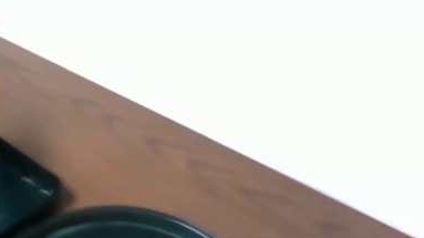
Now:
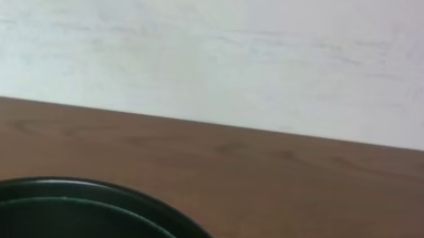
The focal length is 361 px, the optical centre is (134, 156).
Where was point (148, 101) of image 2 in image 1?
[267, 153]
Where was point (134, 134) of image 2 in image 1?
[245, 184]
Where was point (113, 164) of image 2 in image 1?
[221, 212]
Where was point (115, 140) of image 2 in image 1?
[228, 185]
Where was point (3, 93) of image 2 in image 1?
[143, 103]
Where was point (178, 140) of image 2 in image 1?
[283, 203]
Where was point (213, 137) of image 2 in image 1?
[316, 211]
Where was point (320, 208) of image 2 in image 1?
out of view
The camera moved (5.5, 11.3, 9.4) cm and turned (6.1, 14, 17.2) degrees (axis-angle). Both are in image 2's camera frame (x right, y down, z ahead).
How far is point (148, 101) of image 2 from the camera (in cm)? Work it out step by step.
In image 1: (267, 153)
Lens distortion: small
With the camera's turn undone = (267, 153) rotated by (-6.1, -14, -17.2) degrees = (174, 166)
Disparity in y = 166 - 101 = 65 px
Pixels from centre = 166 - 156 = 10 px
Depth = (focal length × move down - pixels from centre × move ahead) / disparity = (361 × 11.3 - 10 × 9.4) / 65 = (4079.3 - 94) / 65 = 3985.3 / 65 = 61.3 cm
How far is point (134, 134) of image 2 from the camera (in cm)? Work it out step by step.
In image 1: (245, 184)
Lens distortion: small
With the camera's turn undone = (245, 184) rotated by (-6.1, -14, -17.2) degrees = (164, 200)
Disparity in y = 200 - 134 = 66 px
Pixels from centre = 200 - 156 = 44 px
Depth = (focal length × move down - pixels from centre × move ahead) / disparity = (361 × 11.3 - 44 × 9.4) / 66 = (4079.3 - 413.6) / 66 = 3665.7 / 66 = 55.5 cm
